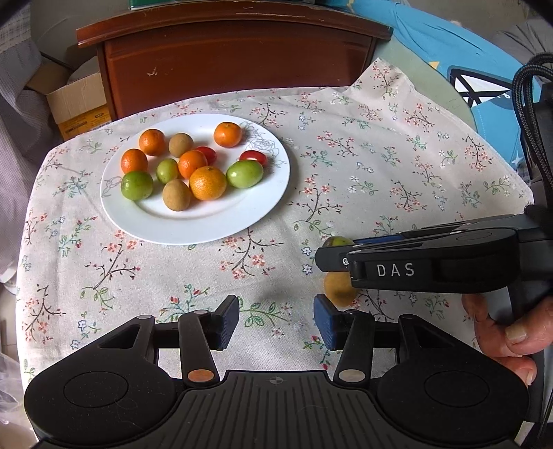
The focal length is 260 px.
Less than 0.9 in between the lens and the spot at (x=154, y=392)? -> No
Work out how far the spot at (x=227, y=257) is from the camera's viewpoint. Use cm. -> 21.5
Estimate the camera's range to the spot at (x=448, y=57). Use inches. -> 10.0
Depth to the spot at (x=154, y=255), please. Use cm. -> 20.6
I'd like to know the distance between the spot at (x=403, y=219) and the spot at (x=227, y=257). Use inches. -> 7.7
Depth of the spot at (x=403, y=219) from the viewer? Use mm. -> 266
